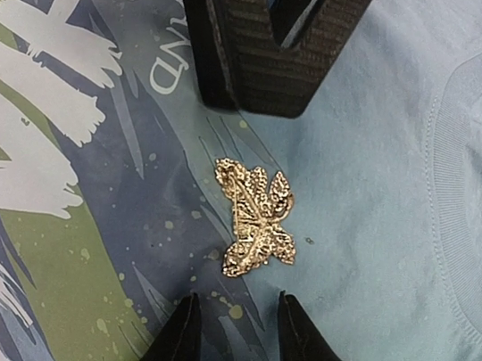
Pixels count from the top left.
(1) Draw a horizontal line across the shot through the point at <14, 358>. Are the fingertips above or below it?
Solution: Above
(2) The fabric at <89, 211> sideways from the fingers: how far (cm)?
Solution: left 5.6
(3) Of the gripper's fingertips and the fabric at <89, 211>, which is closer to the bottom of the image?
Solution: The gripper's fingertips
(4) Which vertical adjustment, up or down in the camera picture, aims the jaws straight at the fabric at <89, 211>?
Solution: up
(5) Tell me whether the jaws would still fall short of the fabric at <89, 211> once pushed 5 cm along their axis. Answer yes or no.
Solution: No
